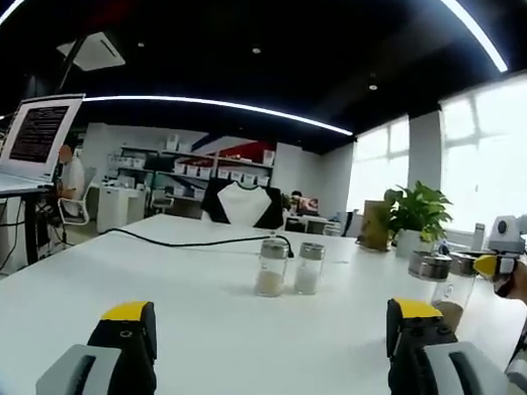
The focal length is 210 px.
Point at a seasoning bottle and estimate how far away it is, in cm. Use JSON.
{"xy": [273, 255], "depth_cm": 33.2}
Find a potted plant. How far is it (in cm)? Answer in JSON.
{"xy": [418, 216], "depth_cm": 79.5}
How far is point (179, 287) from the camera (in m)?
0.299
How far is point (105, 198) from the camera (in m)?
2.416
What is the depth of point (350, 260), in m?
0.694
